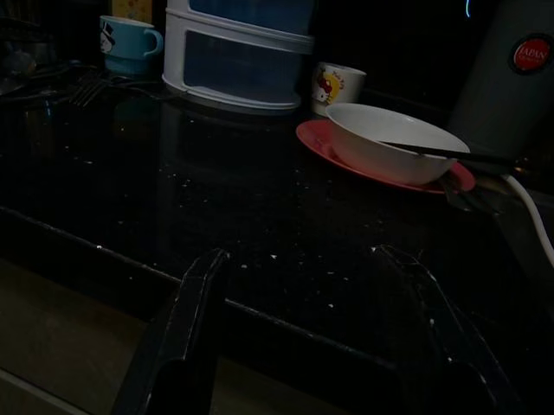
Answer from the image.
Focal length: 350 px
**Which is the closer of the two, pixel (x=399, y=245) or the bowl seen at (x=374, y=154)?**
pixel (x=399, y=245)

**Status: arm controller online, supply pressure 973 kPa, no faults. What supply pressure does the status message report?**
973 kPa

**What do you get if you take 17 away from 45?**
28

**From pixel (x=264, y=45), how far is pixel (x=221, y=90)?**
99 millimetres

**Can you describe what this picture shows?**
A dimly lit, shiny black counter holds a white bowl on a reddish plate, a white cup, a blue mug and a white drawer unit, with dark gripper fingers in front.

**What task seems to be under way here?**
Unclear, perhaps handling or tidying dishes

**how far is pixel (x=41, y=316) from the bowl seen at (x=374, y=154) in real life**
338 millimetres

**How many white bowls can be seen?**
One

